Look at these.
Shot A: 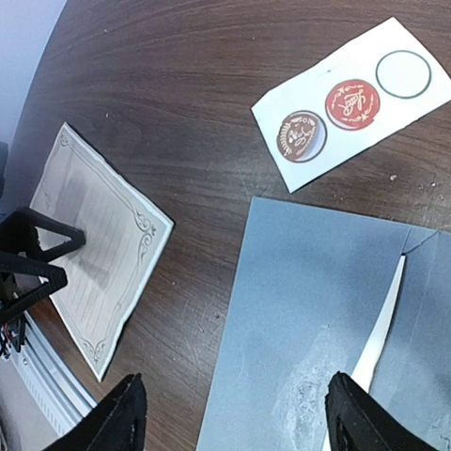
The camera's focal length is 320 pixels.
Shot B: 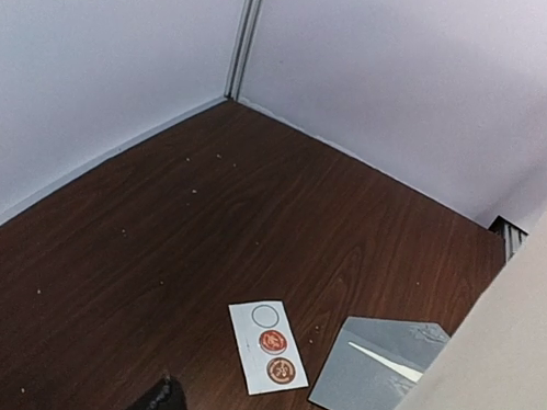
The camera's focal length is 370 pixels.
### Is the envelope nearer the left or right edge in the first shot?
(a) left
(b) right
(b)

